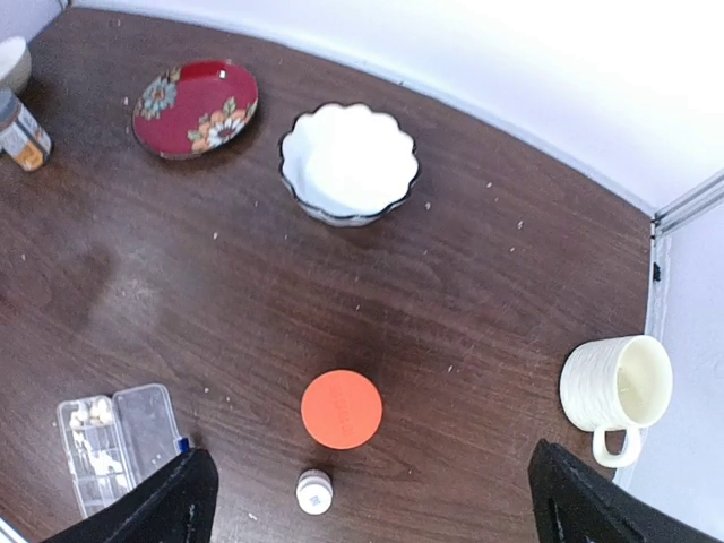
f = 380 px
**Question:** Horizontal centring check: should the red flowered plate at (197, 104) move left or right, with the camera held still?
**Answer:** Right

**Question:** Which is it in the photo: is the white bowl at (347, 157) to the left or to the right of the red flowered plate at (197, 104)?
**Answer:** Right

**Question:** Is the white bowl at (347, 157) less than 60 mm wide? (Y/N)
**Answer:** N

